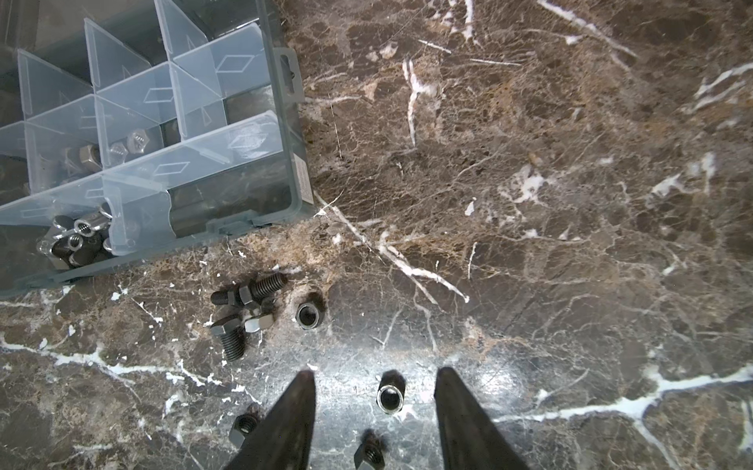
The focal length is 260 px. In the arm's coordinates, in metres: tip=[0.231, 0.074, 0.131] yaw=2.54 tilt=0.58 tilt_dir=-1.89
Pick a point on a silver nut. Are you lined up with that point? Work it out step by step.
Silver nut: at (257, 324)
Going straight down, the gripper lands at: (404, 314)
Error right in the image ≈ -0.117 m
Error up in the image ≈ -0.008 m
Image right, in the arm's axes = (cos(yaw), sin(yaw)) = (cos(2.54), sin(2.54)) = (-0.824, 0.566)
Image up, in the arm's axes = (-sin(yaw), cos(yaw)) = (-0.566, -0.824)
Move = error right × image right + error up × image up = -0.117 × (-0.824, 0.566) + (-0.008) × (-0.566, -0.824) = (0.101, -0.060) m
Target = tip + move = (0.231, 0.074) + (0.101, -0.060) = (0.332, 0.014) m
Distance to move = √(0.101² + (-0.060)²) = 0.117 m
Lined up (within 0.02 m)? 0.117 ≥ 0.02, so no
